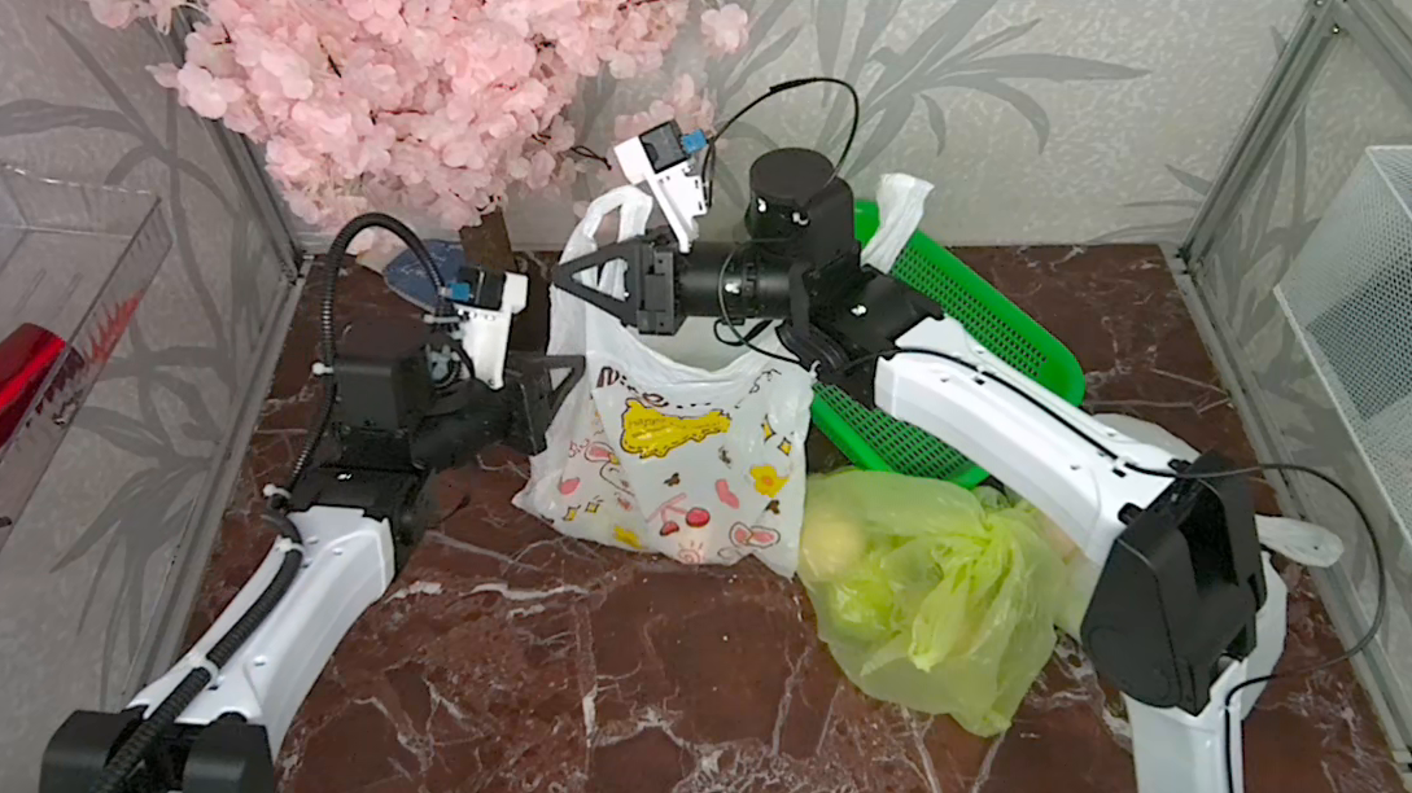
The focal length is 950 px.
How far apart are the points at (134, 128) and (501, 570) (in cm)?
57.8
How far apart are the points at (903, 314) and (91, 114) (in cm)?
77.2
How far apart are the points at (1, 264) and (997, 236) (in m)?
1.08
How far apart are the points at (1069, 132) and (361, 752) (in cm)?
101.2
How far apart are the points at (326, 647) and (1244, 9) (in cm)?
106.0
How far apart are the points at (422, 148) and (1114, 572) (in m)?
0.63
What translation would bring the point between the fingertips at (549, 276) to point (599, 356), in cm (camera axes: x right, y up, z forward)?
3.4, -6.2, 4.1
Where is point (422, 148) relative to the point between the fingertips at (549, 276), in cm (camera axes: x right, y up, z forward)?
-12.5, 11.6, 9.8
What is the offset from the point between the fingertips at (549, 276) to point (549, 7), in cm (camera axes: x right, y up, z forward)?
-0.3, 21.1, 2.1
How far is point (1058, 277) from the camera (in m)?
1.21
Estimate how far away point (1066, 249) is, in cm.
124.4
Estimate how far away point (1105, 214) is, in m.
1.24
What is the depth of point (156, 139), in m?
0.99
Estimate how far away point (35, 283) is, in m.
0.77
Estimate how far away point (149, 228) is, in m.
0.76
